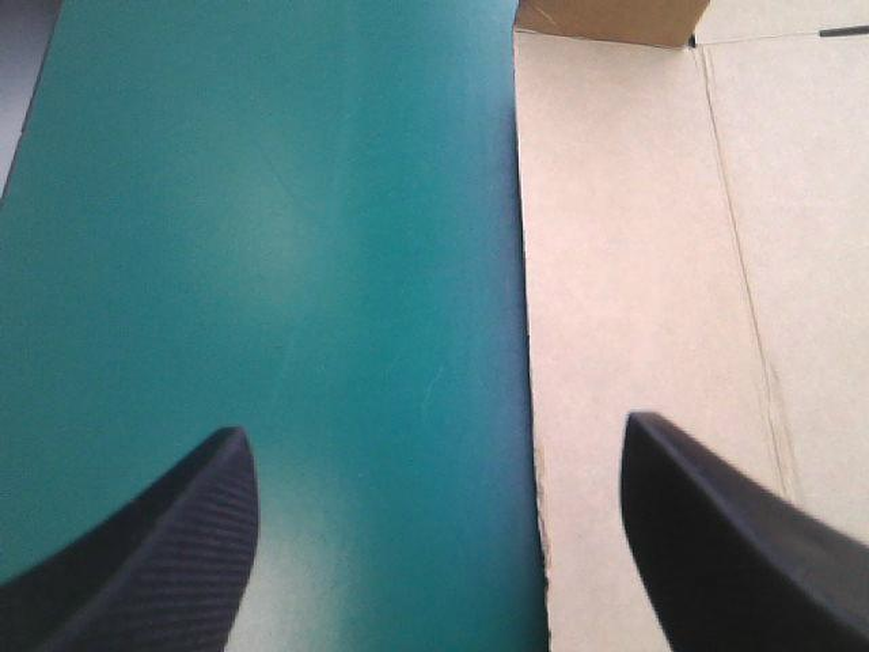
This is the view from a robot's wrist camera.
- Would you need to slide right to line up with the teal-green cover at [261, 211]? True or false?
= false
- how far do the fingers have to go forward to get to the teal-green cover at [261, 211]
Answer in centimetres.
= 24.7
